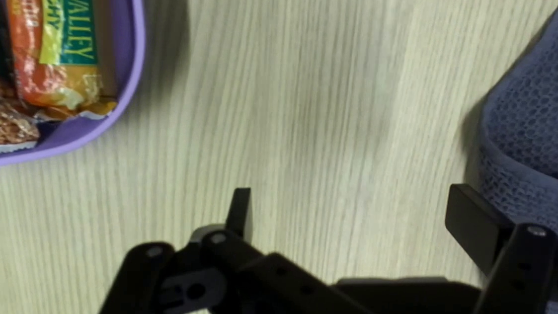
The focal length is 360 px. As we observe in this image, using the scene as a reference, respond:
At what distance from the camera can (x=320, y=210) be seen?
8.91 inches

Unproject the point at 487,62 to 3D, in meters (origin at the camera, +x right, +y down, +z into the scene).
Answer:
(0.117, -0.053, 0.202)

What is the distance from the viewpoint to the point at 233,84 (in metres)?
0.202

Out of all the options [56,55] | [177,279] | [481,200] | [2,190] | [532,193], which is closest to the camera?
[177,279]

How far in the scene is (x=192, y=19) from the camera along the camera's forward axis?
19.2 cm

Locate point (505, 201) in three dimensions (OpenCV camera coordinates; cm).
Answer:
(12.6, 2.5, 20.1)

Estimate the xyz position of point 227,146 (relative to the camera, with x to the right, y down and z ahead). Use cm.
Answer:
(-3.0, -0.6, 21.2)

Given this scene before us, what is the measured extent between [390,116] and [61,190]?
199 millimetres

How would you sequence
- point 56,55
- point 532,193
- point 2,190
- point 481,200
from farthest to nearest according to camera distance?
point 2,190 → point 532,193 → point 56,55 → point 481,200

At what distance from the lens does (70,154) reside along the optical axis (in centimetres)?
21.1

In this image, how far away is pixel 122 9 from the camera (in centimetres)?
18.7

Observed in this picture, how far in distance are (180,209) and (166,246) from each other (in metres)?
0.118

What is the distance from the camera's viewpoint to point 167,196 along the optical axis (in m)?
0.220

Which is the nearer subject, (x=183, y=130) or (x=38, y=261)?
(x=183, y=130)

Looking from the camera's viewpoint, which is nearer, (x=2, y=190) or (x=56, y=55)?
(x=56, y=55)

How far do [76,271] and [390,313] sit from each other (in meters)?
0.219

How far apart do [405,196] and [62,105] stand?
19.6 cm

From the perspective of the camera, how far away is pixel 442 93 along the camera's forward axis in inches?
8.15

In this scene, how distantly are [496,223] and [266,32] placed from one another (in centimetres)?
14.0

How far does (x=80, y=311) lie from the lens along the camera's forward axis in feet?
0.792

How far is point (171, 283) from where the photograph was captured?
0.099 m

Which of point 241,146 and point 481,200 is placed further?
point 241,146

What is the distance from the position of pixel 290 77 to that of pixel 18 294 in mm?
224
